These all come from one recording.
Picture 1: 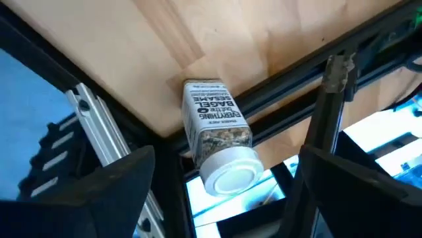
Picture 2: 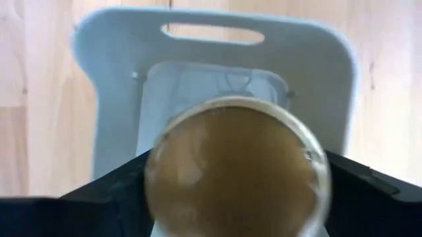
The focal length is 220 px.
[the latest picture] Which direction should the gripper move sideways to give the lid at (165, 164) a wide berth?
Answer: right
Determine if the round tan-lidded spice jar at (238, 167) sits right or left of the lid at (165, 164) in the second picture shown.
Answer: right
